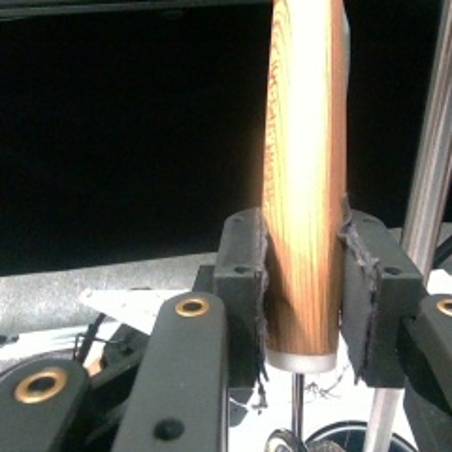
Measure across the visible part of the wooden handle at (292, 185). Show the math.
Actual size ≈ 2.0 cm
Edges: (264, 184), (344, 187)
Size in the image = √((344 − 264)² + (187 − 184)²) = 80 px
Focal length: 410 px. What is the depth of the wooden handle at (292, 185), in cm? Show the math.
Depth = focal length × actual size ÷ size in the image = 410 × 2.0 ÷ 80 = 10.2 cm
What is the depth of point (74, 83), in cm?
105.5
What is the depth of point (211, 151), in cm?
123.0
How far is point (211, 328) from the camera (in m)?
0.067
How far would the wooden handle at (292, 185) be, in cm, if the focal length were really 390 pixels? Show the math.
Depth = focal length × actual size ÷ size in the image = 390 × 2.0 ÷ 80 = 9.8 cm
